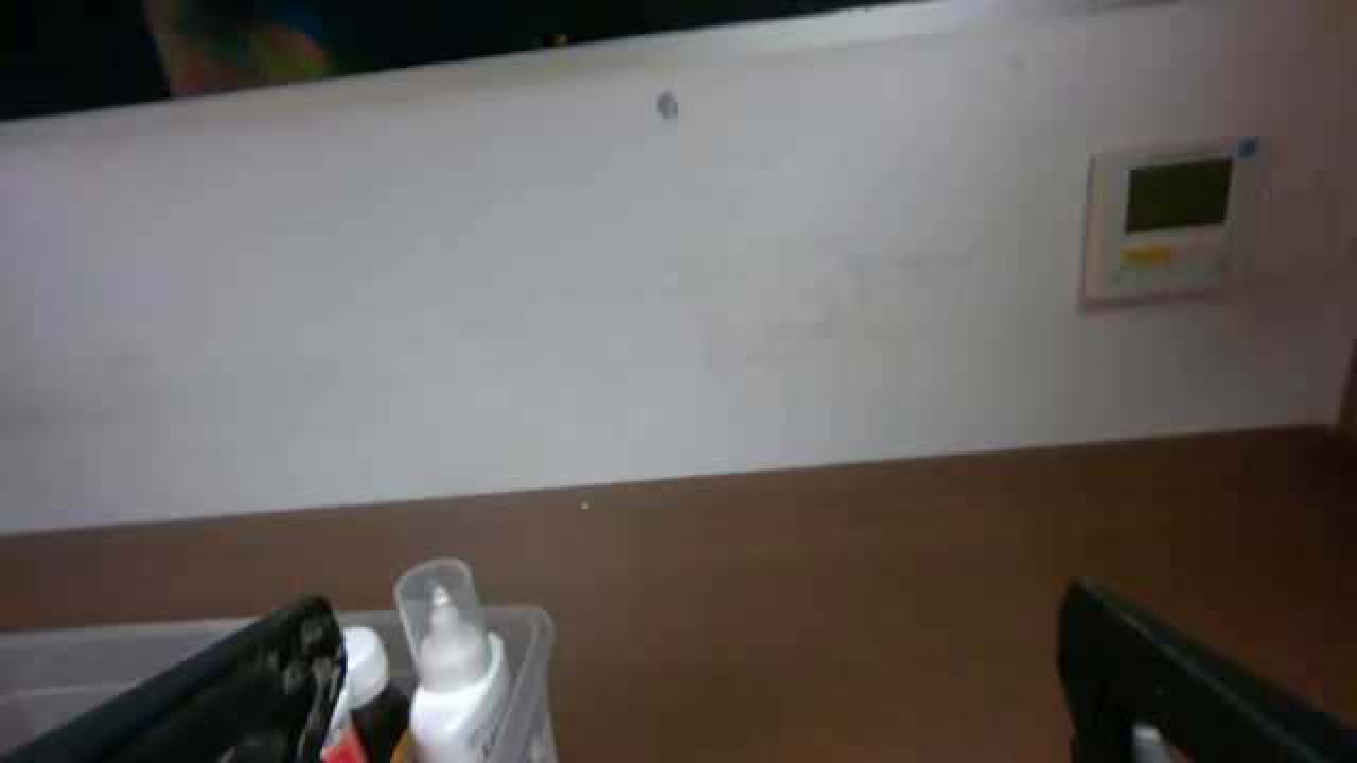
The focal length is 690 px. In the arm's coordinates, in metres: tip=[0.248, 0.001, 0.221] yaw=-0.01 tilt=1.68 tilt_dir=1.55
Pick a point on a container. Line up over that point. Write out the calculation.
Container: at (68, 668)
Where the gripper would land: below the picture
Gap right in the picture ≈ -0.335 m
Gap up in the picture ≈ 0.207 m
Picture right, in the arm's axes = (cos(yaw), sin(yaw)) = (cos(-0.01), sin(-0.01)) = (1.000, -0.010)
Picture up, in the arm's axes = (-sin(yaw), cos(yaw)) = (0.010, 1.000)
Move = gap right × picture right + gap up × picture up = -0.335 × (1.000, -0.010) + 0.207 × (0.010, 1.000) = (-0.333, 0.210) m
Goal = tip + move = (0.248, 0.001) + (-0.333, 0.210) = (-0.085, 0.211) m
Distance to move = √((-0.333)² + 0.210²) = 0.394 m
Lined up to begin with (within 0.02 m)? 0.394 ≥ 0.02, so no
